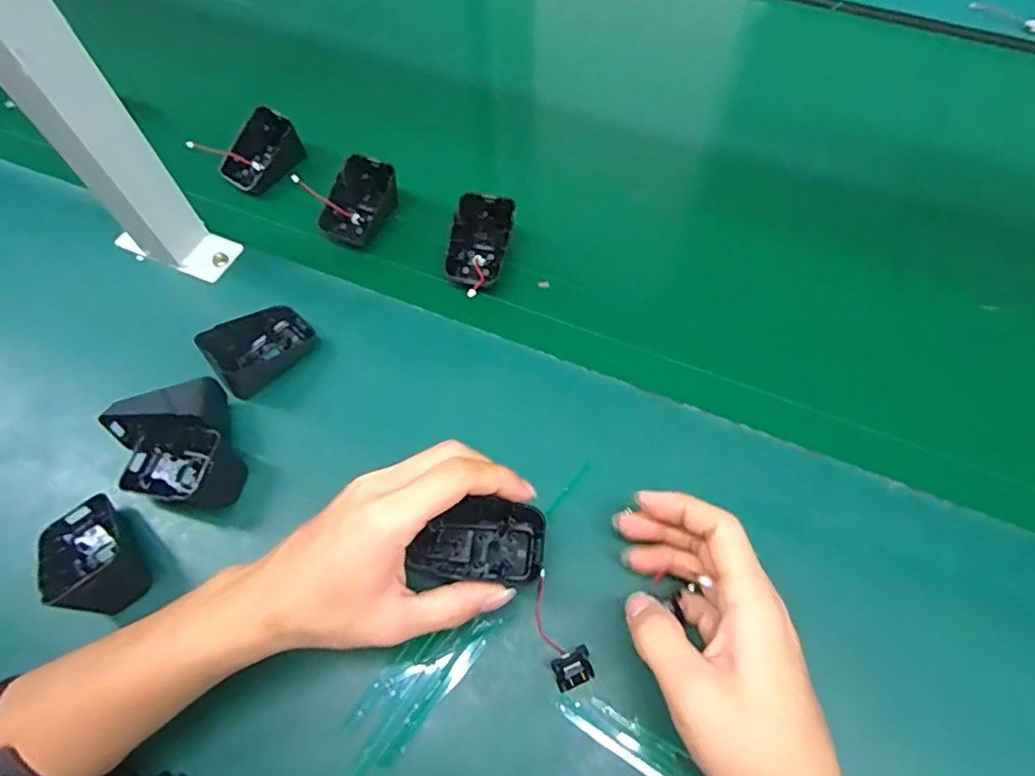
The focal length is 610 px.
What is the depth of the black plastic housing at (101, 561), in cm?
36.0
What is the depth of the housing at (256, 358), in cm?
43.6
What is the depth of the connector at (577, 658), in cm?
33.9
